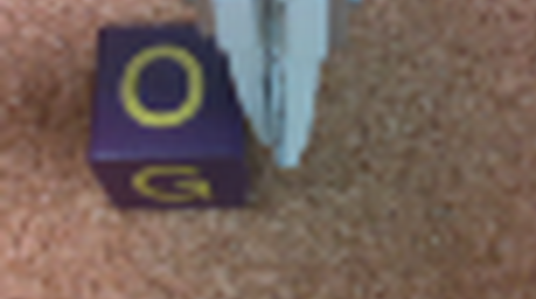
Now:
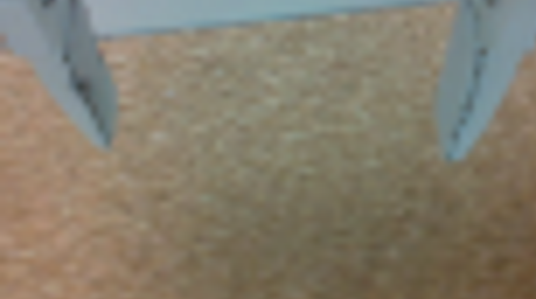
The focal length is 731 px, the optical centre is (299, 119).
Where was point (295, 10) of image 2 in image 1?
out of view
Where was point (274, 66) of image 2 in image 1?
out of view
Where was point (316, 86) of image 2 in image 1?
out of view
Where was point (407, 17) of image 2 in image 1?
out of view
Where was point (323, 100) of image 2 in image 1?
out of view
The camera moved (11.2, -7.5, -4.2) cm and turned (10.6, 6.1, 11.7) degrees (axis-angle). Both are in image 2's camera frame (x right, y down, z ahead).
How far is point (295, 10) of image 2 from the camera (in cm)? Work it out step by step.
In image 1: out of view, so can't triangulate
Depth by eye ≈ 36.6 cm
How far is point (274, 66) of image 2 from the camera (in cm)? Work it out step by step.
In image 1: out of view, so can't triangulate
Depth by eye ≈ 34.9 cm
